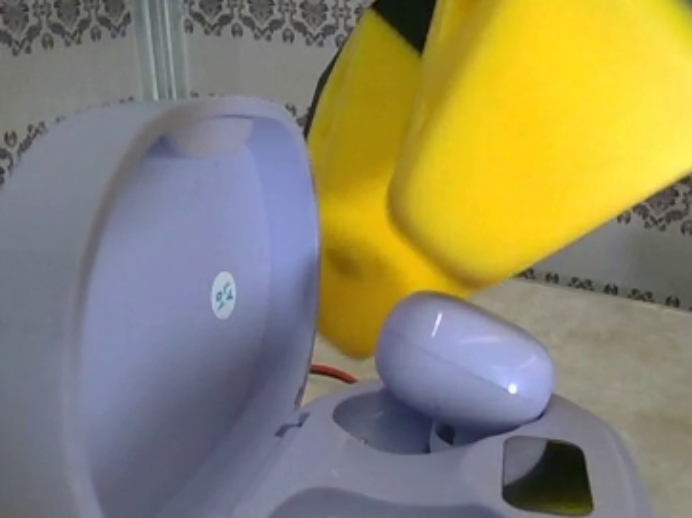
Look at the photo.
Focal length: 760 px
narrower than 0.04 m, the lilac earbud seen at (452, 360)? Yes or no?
yes
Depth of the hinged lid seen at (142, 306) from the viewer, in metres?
0.071
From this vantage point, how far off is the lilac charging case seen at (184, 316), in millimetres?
80
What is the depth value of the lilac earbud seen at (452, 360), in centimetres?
8.2
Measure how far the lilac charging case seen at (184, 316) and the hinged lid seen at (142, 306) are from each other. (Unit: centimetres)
0.9
